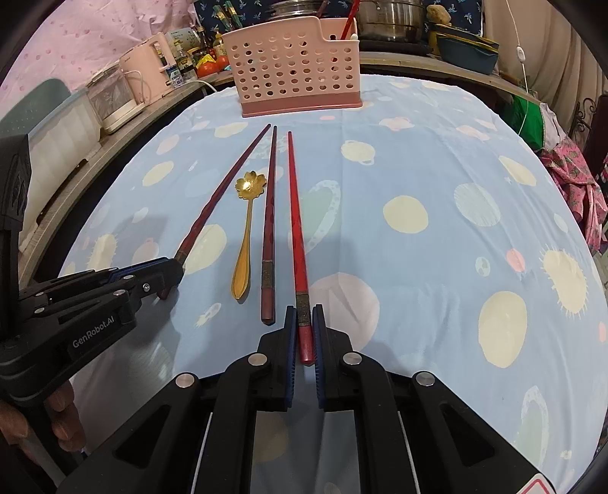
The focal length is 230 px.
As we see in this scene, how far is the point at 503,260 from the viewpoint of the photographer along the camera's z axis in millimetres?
123

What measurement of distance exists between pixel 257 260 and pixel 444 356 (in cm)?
12.9

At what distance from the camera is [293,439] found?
0.297 ft

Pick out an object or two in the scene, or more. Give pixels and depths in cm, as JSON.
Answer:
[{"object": "basket", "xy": [293, 65], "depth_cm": 24.1}, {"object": "bright red chopstick", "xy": [295, 213], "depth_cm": 17.1}, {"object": "free dark chopstick", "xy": [270, 213], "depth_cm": 17.5}, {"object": "spoon", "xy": [247, 228], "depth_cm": 17.3}]

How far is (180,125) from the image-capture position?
35.8 cm

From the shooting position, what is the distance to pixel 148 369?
0.119 meters

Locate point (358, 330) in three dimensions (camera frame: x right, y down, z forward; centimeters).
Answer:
(2.8, 4.0, 12.0)

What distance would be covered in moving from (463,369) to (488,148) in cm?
25.4

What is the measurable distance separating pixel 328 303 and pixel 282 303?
0.027 metres

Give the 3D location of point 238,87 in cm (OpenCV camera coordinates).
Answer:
(-9.9, -24.9, 27.4)

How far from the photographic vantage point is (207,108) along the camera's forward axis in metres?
0.382

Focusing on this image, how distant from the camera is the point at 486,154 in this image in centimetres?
18.9

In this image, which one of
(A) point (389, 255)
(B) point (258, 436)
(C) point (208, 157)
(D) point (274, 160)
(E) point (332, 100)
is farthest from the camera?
(E) point (332, 100)

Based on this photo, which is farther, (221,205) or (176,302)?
(221,205)

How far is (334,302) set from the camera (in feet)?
0.431

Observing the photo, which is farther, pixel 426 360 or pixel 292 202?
pixel 292 202

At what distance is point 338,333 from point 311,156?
176 mm

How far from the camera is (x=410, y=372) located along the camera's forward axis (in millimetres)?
101
